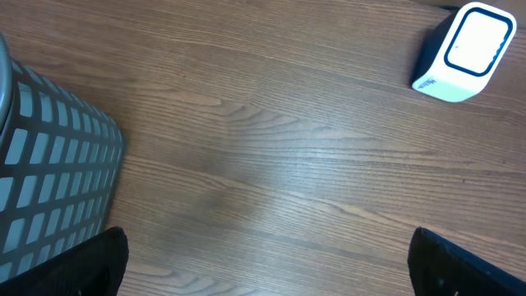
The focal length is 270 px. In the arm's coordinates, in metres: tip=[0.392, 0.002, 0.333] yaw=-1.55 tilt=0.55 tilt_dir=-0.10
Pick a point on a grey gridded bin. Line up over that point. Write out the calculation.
Grey gridded bin: pixel (62, 145)
Going straight down, the gripper lands at: (248, 188)
Gap right in the picture ~ -0.176 m
Gap up in the picture ~ 0.049 m
Picture right, in the arm's axes = (cos(yaw), sin(yaw)) = (cos(-1.55), sin(-1.55)) = (0.021, -1.000)
Picture up, in the arm's axes = (-sin(yaw), cos(yaw)) = (1.000, 0.021)
Move = gap right * picture right + gap up * picture up = -0.176 * (0.021, -1.000) + 0.049 * (1.000, 0.021) = (0.045, 0.177) m
Goal = tip + move = (0.392, 0.002) + (0.045, 0.177) = (0.437, 0.179) m
Length of the move = sqrt(0.045**2 + 0.177**2) = 0.183 m
Lined up before moving (within 0.02 m)? 0.183 >= 0.02, so no
